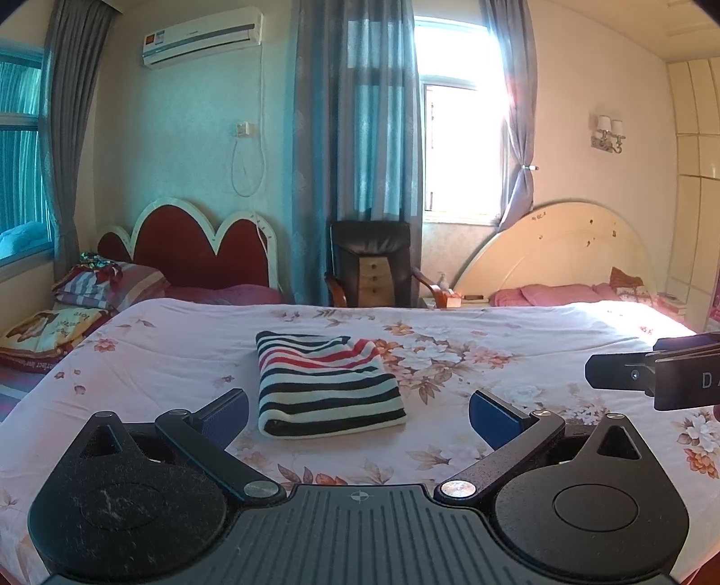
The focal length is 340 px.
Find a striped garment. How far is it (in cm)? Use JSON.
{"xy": [326, 385], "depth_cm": 48.6}
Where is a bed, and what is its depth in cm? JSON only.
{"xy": [518, 333], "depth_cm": 77.2}
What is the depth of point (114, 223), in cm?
185.8
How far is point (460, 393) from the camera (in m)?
0.55
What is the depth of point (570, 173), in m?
1.83
